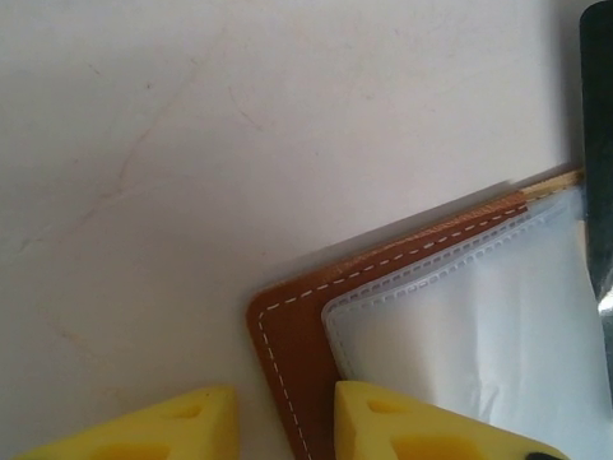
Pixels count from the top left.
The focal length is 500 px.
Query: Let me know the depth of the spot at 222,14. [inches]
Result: Roughly 3.0in
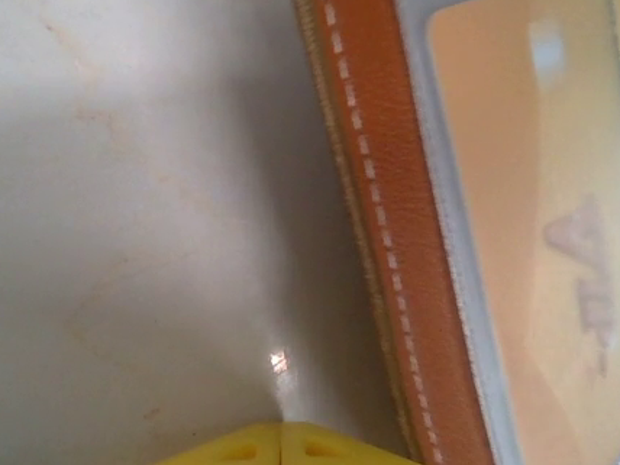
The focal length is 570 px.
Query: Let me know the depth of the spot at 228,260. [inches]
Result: Roughly 3.2in
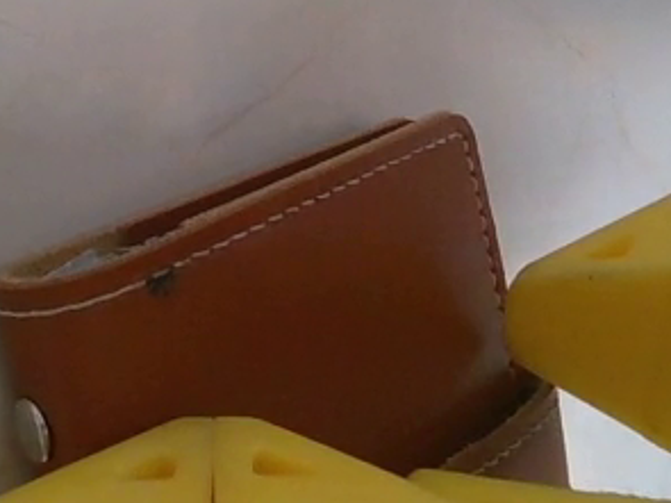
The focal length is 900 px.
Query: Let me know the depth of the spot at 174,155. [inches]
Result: Roughly 4.3in
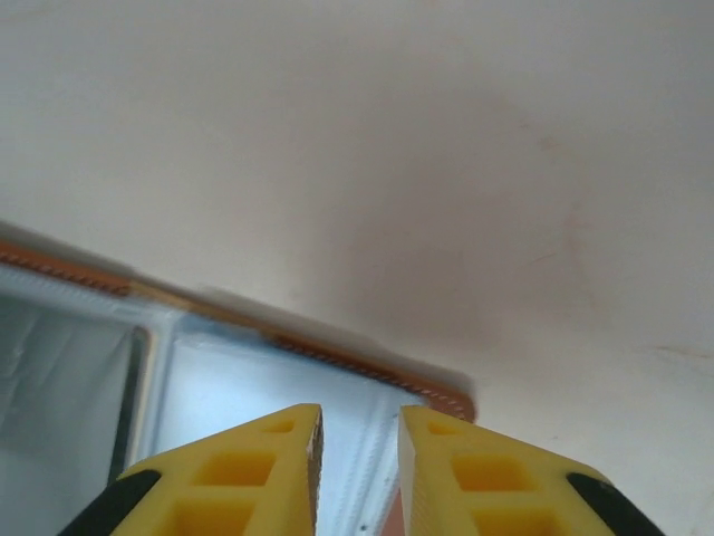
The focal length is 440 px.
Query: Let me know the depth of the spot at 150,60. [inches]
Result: Roughly 4.3in
